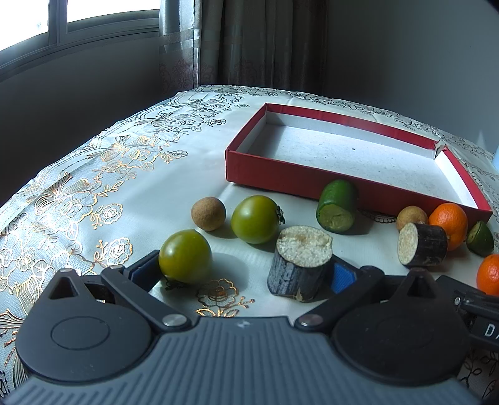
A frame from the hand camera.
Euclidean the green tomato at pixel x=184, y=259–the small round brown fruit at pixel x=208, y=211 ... 5 cm
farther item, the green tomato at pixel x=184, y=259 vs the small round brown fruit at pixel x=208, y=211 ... the small round brown fruit
